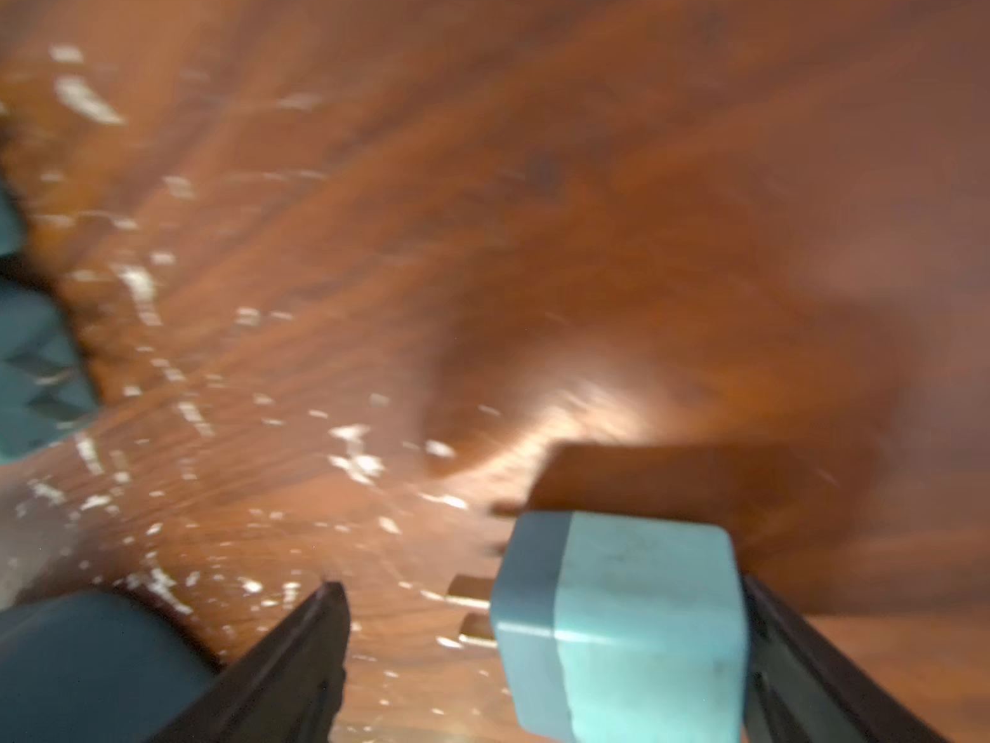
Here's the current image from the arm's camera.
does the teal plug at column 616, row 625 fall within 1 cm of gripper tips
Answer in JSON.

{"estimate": false}

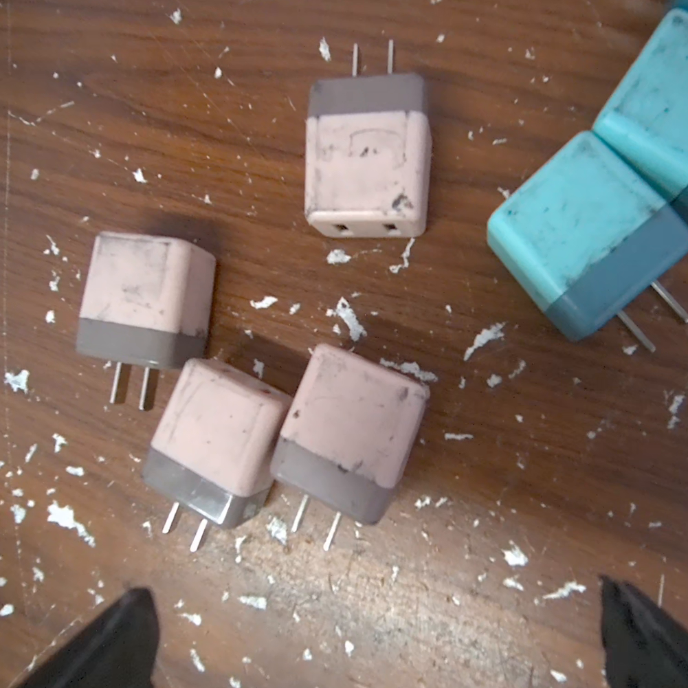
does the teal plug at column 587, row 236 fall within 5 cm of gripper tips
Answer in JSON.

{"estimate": false}

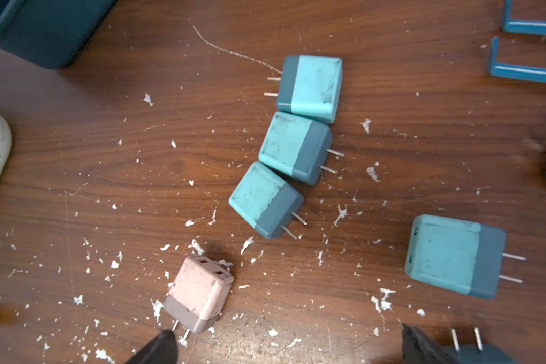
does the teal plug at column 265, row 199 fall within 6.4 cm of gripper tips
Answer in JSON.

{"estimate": false}

